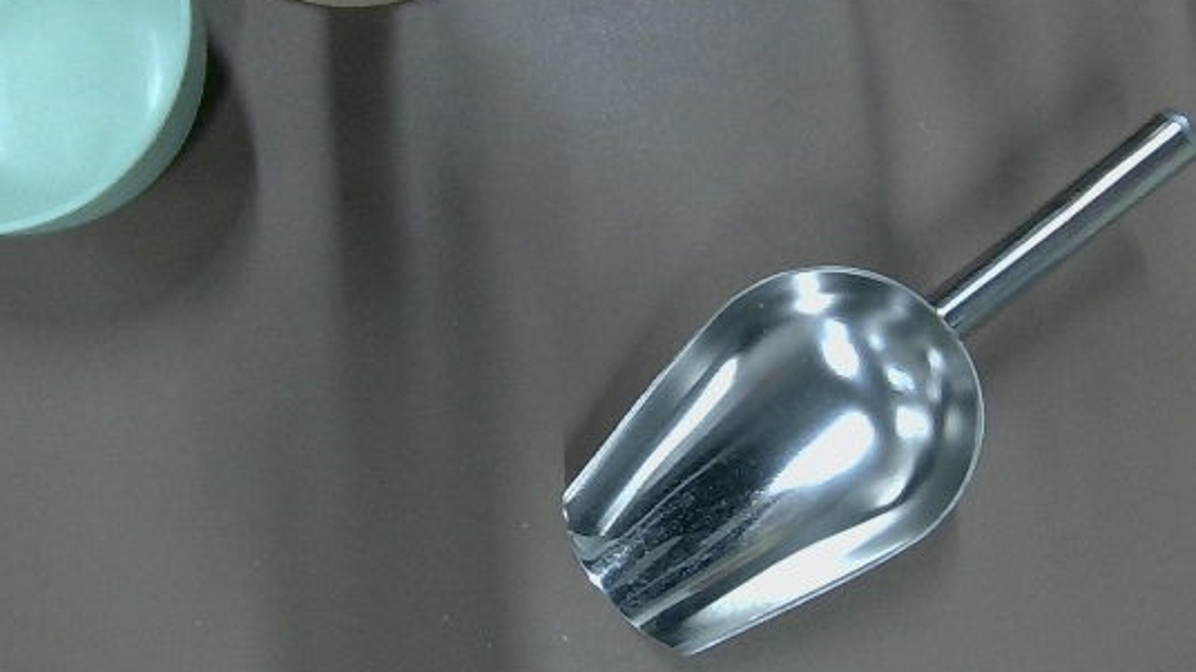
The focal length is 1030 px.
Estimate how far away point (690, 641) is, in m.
0.346
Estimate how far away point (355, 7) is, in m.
0.382
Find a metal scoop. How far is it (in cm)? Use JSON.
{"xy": [808, 436], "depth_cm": 34.2}
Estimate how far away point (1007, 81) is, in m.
0.370
